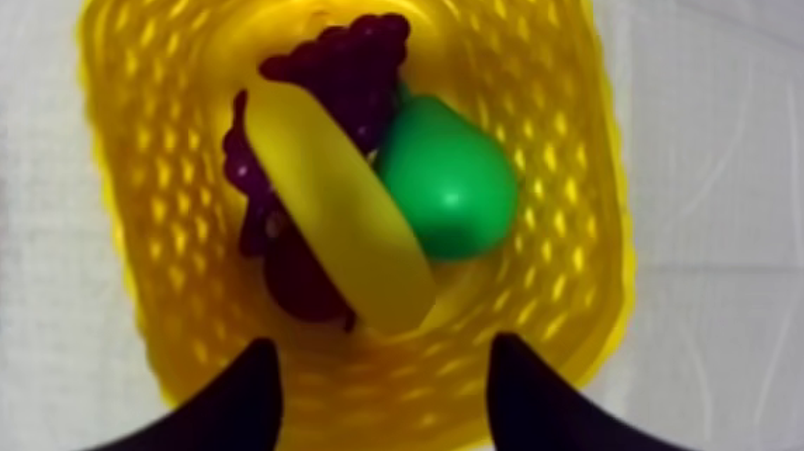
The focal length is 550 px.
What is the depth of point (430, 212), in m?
0.234
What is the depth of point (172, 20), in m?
0.201
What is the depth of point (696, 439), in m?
0.338
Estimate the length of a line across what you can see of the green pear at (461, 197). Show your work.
Physical size ≈ 8.1 cm
Opposite edges: (402, 102), (493, 249)
Size in pixels = √((493 - 402)² + (249 - 102)²) = 173 px
